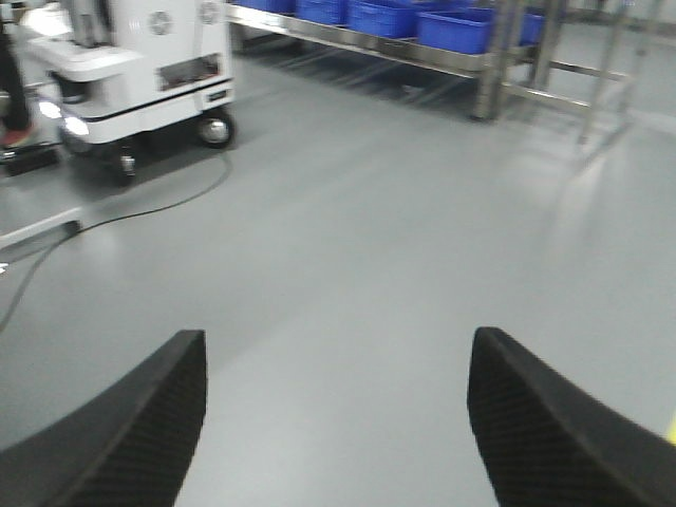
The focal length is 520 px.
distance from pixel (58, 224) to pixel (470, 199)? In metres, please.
It's about 1.600 m.
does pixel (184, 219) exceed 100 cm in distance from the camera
Yes.
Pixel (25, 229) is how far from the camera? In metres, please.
Looks like 1.855 m.
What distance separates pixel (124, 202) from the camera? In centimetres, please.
I'd say 219.1 cm.
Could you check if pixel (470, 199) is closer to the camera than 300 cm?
Yes.
